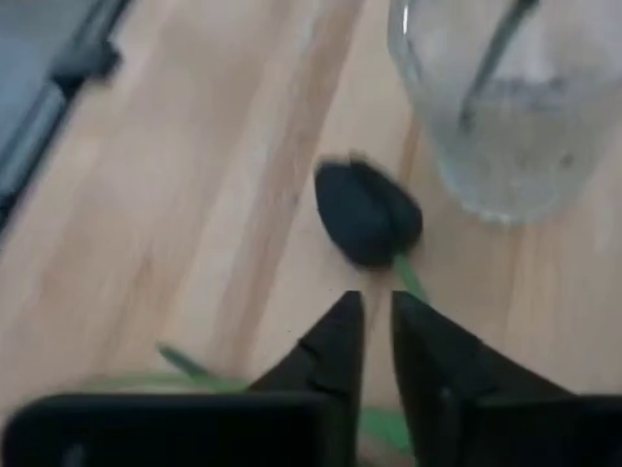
Along the optical axis, the surface at (x=123, y=227) is offset behind the surface at (x=568, y=267) by 89 millimetres.
The distance from the camera to the surface at (x=261, y=261) is 191 millimetres.
Of the surface at (x=100, y=340) and the surface at (x=70, y=227), the more distant from the viewpoint is the surface at (x=70, y=227).
The camera's distance to the surface at (x=334, y=157) comes out to 200 millimetres.
Measured from the camera, the surface at (x=367, y=280) is 169 millimetres away.
Straight-line distance, the surface at (x=334, y=157) to the surface at (x=123, y=227): 122 millimetres.
Taking depth into account, the surface at (x=568, y=267) and the surface at (x=261, y=261) are 124 millimetres apart.
Measured in 3D, the distance from the surface at (x=100, y=340) to the surface at (x=70, y=227) is 78 millimetres.
